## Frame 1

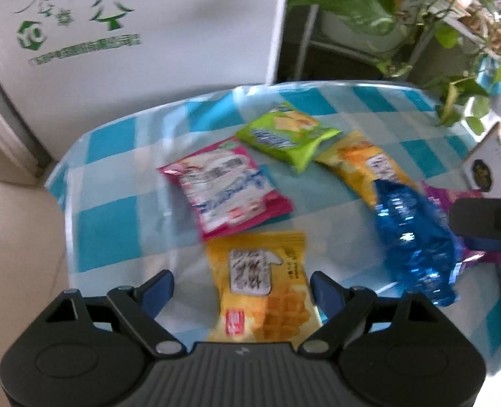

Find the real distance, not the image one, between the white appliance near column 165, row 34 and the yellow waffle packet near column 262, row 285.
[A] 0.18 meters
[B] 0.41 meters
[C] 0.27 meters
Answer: [C]
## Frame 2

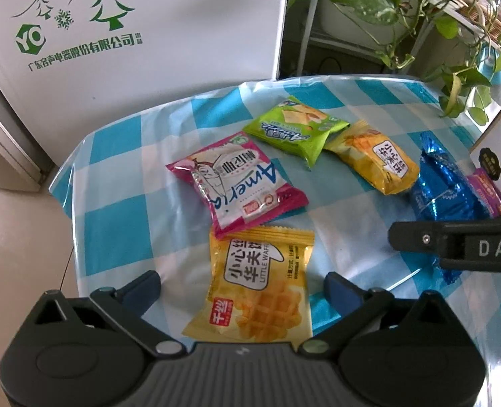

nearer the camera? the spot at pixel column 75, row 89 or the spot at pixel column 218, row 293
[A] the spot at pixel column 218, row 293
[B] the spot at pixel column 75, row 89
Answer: [A]
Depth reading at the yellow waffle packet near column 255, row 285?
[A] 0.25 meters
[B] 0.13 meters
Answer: [B]
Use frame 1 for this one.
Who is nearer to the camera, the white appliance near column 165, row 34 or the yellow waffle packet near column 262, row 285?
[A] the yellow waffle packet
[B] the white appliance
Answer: [A]
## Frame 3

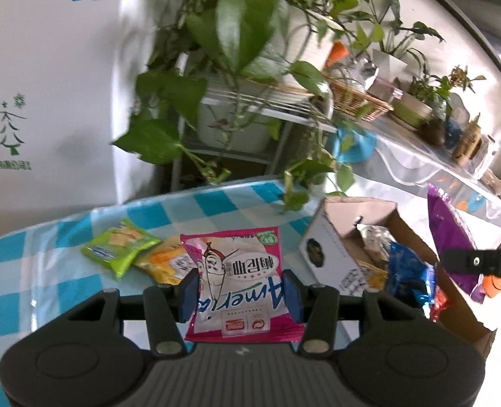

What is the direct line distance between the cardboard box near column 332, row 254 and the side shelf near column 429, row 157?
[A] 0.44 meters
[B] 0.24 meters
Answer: [A]
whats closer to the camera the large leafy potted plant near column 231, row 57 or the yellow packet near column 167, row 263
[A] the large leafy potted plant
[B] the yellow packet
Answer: [A]
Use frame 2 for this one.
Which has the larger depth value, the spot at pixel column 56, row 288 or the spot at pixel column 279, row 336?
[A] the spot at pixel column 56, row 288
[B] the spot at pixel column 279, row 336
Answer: [A]
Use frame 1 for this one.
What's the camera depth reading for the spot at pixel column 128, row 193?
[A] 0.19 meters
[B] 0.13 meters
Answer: [A]
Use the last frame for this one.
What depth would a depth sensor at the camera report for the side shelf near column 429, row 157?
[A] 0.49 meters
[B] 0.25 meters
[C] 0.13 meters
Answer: [A]
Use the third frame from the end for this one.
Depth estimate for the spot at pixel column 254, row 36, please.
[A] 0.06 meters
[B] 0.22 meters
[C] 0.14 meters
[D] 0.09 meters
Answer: [B]
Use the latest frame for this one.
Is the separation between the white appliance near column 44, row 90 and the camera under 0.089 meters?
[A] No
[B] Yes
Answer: [A]
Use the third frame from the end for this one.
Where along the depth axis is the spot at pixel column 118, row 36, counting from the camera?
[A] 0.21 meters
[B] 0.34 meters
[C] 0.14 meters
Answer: [A]
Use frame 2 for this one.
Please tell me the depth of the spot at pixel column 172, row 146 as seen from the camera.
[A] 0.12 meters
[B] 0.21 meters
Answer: [B]
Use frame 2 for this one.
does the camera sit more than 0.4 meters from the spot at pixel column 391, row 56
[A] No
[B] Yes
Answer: [A]
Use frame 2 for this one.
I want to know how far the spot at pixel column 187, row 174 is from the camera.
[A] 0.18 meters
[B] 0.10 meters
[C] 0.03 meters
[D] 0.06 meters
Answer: [A]
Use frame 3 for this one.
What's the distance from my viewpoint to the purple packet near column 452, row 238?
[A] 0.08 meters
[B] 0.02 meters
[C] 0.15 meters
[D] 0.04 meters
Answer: [C]
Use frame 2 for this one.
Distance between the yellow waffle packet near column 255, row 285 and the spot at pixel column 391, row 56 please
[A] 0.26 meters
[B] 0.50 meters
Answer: [A]
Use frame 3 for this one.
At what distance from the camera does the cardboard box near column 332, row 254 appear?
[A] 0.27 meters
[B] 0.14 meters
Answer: [A]
